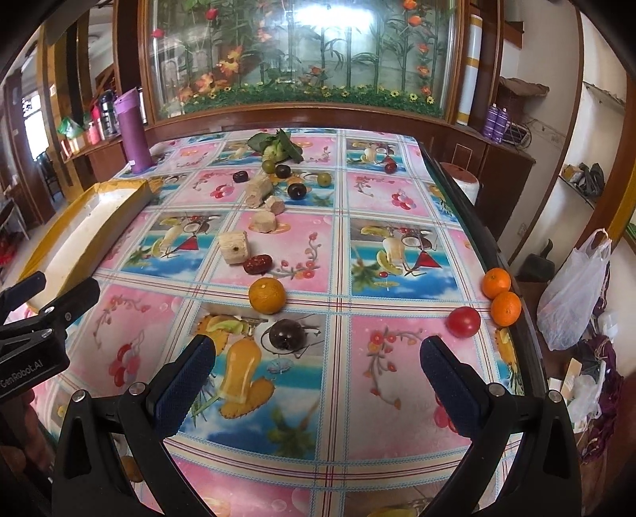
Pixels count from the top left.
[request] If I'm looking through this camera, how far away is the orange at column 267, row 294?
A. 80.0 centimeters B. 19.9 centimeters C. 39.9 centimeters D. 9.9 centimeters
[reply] B.
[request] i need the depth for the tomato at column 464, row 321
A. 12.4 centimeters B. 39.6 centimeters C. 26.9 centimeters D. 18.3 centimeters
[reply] D.
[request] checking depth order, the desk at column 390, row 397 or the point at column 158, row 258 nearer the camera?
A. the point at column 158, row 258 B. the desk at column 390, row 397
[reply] B.
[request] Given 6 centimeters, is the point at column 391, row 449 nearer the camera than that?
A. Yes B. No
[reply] B.
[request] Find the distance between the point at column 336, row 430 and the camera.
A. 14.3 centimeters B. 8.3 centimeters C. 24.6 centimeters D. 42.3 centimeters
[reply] A.
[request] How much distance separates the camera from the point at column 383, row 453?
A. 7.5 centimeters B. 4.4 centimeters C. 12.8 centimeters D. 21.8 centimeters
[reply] C.
